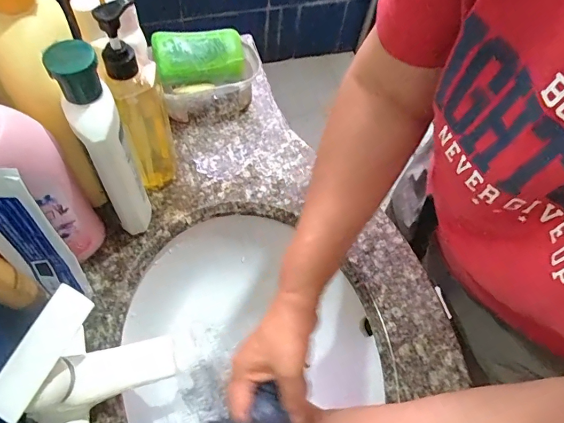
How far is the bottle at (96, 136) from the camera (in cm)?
40.5
